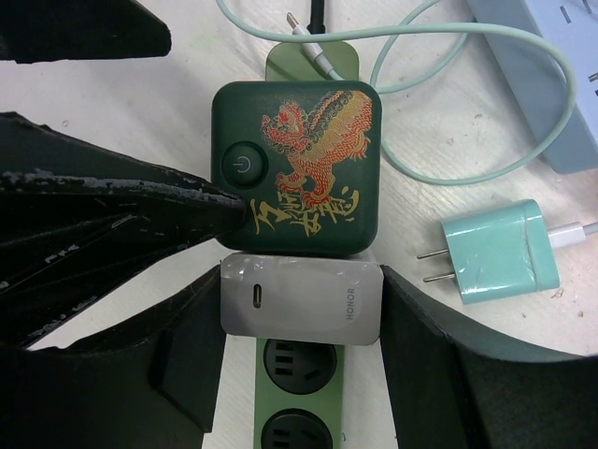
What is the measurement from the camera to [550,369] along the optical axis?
0.045 m

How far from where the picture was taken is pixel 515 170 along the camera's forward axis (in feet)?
0.620

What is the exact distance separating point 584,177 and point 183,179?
0.194 metres

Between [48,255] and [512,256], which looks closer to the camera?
[48,255]

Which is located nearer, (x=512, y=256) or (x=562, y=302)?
(x=512, y=256)

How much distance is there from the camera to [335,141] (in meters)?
0.116

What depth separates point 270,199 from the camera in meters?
0.119

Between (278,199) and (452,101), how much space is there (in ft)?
0.415

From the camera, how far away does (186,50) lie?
0.215 meters

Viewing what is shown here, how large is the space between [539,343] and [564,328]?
0.015 m

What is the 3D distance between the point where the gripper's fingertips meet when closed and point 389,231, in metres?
0.072

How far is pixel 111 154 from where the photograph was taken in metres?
0.077

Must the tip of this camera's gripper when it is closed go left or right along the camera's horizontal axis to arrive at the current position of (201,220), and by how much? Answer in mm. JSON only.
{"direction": "left", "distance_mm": 28}

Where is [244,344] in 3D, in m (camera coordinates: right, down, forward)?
(-0.037, 0.068, 0.219)

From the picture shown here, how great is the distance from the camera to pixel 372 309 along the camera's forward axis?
0.398ft

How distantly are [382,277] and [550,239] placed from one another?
100mm

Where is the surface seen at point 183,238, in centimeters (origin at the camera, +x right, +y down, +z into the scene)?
(-3.5, 0.2, 10.6)

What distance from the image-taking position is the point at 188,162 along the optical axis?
21.8 cm

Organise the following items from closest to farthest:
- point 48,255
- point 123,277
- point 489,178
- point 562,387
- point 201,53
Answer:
point 562,387 → point 48,255 → point 123,277 → point 489,178 → point 201,53

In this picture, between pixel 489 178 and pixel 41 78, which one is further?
pixel 41 78

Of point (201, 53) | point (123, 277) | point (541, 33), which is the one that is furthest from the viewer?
point (201, 53)

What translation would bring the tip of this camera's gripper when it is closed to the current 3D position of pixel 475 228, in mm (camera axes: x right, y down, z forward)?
(79, -19, 19)

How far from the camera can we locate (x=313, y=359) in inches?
7.06

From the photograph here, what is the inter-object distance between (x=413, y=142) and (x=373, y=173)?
9.2 cm

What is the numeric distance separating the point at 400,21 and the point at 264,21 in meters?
0.075

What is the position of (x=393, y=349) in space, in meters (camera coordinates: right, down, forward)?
(0.027, 0.037, 0.115)

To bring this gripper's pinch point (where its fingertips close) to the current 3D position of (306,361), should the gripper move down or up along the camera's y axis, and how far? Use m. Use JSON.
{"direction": "down", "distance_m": 0.046}
